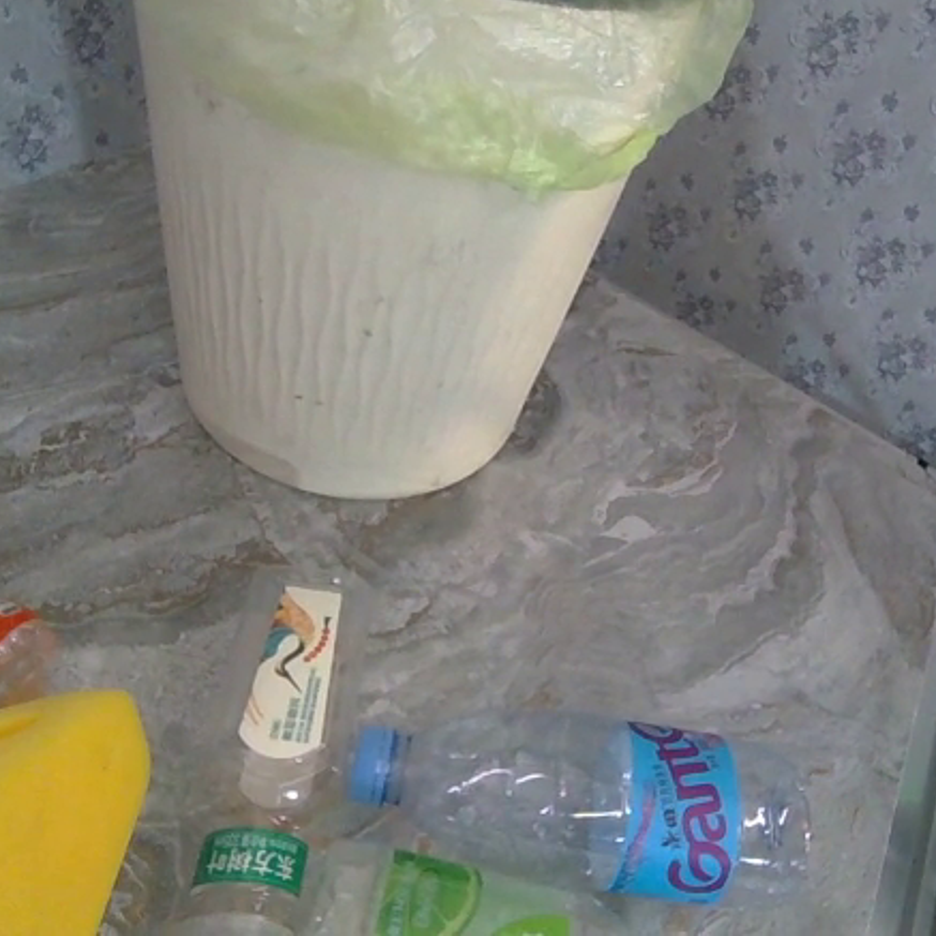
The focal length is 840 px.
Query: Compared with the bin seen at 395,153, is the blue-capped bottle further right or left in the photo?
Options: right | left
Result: right
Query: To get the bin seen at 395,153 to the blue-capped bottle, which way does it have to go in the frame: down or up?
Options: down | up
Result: down
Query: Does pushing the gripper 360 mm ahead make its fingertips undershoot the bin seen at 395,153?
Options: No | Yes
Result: No
